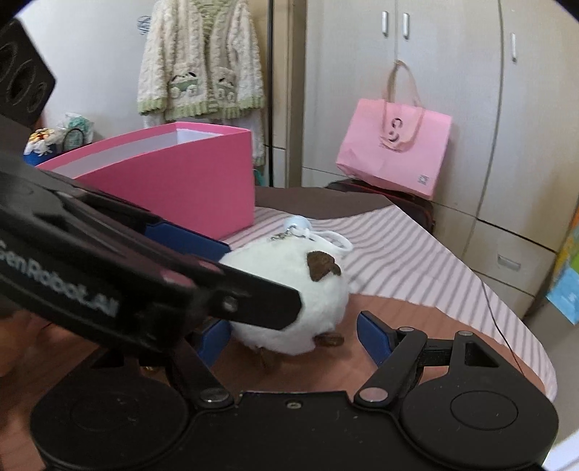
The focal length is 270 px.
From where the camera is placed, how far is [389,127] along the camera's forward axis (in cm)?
70.0

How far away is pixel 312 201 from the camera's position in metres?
0.405

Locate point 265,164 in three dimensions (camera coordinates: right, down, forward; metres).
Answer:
(-0.137, -0.470, 1.336)

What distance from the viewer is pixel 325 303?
0.123 m

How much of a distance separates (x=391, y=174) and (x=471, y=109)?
1.151ft

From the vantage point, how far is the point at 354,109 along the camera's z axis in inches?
32.41

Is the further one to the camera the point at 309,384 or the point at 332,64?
the point at 332,64

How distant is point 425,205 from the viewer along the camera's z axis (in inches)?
29.38

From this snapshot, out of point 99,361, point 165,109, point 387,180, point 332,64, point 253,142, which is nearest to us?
point 99,361

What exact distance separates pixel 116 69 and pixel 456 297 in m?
1.764

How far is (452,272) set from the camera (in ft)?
0.808

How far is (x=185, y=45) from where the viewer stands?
2.515 feet

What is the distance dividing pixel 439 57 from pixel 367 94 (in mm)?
291

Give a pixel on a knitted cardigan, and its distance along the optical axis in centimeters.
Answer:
[203,62], 84.3 centimeters

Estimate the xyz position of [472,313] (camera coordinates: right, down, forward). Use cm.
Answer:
(16.0, 5.1, 19.7)

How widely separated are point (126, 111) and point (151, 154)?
4.998 ft

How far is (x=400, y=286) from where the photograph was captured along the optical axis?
22.8cm

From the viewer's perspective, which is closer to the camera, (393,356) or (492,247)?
(393,356)
